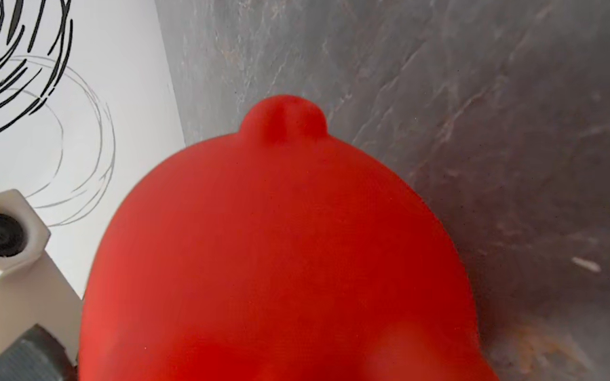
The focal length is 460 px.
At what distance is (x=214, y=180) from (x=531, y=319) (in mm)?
80

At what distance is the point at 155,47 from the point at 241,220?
0.585 m

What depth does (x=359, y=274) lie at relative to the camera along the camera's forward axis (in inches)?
3.34

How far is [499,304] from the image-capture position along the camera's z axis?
11.8cm

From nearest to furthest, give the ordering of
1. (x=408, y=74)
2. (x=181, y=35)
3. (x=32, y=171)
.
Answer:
1. (x=408, y=74)
2. (x=181, y=35)
3. (x=32, y=171)

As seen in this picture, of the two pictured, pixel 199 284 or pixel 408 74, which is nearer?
pixel 199 284

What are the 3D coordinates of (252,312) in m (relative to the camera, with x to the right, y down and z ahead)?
(-0.010, 0.020, 0.078)

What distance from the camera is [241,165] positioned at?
99mm

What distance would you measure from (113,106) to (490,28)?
569 mm

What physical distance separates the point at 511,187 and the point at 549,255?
0.054ft

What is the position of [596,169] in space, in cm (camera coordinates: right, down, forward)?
(5.5, -0.3, 9.0)

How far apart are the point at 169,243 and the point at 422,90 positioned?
0.082m

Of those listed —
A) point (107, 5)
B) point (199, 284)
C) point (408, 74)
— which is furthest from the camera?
point (107, 5)

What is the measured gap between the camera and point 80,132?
0.575 m

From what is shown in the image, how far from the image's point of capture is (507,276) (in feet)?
0.376

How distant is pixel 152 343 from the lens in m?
0.076

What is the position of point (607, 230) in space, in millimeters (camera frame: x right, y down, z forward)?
(57, 8, 90)

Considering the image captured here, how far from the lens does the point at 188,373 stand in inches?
2.86

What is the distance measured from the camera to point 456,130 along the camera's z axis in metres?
0.122

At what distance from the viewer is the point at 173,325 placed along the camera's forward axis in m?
0.077

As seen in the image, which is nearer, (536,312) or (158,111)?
(536,312)

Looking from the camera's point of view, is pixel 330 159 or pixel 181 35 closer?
pixel 330 159

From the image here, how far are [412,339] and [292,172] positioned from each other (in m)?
0.040
